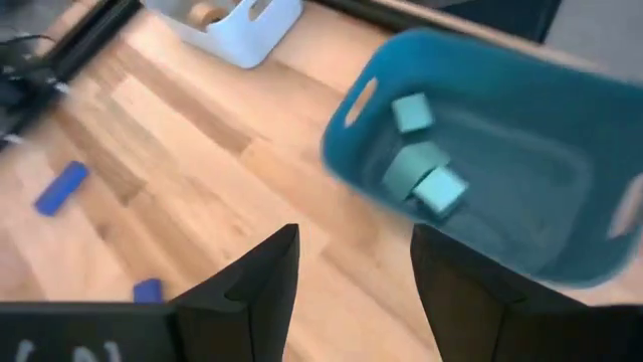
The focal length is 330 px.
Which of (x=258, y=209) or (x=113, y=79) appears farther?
(x=113, y=79)

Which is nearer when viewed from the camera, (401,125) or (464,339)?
(464,339)

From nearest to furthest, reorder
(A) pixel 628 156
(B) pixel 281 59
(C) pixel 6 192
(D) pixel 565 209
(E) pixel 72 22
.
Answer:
1. (A) pixel 628 156
2. (D) pixel 565 209
3. (B) pixel 281 59
4. (C) pixel 6 192
5. (E) pixel 72 22

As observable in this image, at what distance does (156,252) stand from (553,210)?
0.39 meters

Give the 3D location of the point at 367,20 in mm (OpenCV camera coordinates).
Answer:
(51, -200, 401)

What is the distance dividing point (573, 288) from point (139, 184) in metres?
0.44

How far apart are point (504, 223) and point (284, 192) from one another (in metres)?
0.21

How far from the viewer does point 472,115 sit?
30.7cm

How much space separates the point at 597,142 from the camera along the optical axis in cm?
24.7

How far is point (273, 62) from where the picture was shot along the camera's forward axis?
422mm

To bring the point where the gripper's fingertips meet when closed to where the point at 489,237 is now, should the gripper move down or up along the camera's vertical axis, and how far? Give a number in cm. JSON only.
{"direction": "down", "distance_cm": 2.6}

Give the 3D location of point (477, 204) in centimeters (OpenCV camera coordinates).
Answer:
(13.1, 1.8, 28.2)

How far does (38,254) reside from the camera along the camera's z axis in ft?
1.33

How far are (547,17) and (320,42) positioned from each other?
25.37 inches

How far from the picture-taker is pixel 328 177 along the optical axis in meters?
0.34

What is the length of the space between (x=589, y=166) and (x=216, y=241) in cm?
34.5

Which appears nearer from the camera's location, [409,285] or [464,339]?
[464,339]

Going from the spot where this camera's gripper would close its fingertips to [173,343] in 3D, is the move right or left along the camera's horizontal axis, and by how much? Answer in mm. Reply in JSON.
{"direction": "left", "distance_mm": 28}

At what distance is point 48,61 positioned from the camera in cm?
53.9

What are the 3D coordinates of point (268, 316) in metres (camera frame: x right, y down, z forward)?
(-0.012, 0.029, 0.070)

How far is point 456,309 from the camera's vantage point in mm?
76

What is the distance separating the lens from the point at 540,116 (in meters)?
0.27

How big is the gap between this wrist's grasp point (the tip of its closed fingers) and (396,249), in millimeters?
192

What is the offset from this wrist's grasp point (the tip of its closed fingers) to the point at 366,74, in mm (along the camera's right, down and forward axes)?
(24, -109, 165)

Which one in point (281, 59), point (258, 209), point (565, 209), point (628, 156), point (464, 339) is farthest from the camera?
point (281, 59)

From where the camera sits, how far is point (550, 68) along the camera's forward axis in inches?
9.14

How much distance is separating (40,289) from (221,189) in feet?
0.82
